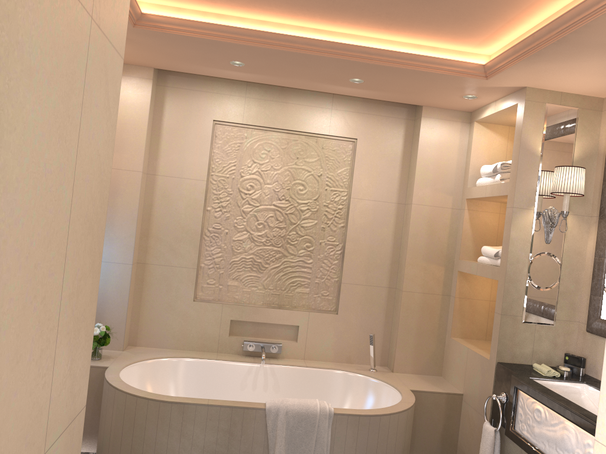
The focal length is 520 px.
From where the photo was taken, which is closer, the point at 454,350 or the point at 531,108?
the point at 531,108

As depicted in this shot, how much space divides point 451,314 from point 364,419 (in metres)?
1.27

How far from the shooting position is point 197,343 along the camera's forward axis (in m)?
3.81

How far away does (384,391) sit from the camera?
11.7 feet

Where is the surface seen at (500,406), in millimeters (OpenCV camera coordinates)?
(1089, 991, 2897)

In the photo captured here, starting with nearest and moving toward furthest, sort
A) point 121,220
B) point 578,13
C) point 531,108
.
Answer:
point 578,13 → point 531,108 → point 121,220

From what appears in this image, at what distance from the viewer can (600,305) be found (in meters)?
2.96

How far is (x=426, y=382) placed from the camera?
367 cm

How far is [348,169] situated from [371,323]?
1.18 meters

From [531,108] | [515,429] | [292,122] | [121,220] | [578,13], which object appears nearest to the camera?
[578,13]

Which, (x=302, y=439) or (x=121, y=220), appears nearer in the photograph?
(x=302, y=439)

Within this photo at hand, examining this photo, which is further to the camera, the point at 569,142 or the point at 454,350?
the point at 454,350

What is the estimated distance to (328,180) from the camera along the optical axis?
3.93 metres

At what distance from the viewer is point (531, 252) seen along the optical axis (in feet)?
10.2

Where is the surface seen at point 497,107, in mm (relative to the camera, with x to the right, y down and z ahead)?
(1280, -783, 3445)

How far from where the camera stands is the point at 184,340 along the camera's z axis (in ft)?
12.5

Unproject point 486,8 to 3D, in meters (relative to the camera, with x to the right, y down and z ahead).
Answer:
(0.86, -1.03, 2.48)

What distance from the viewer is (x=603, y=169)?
3.10m

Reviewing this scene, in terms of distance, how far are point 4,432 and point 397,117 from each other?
144 inches

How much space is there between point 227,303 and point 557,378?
2.19 metres

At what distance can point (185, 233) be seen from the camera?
3.79 metres

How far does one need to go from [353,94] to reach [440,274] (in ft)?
4.75

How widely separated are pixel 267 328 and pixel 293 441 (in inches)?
47.2
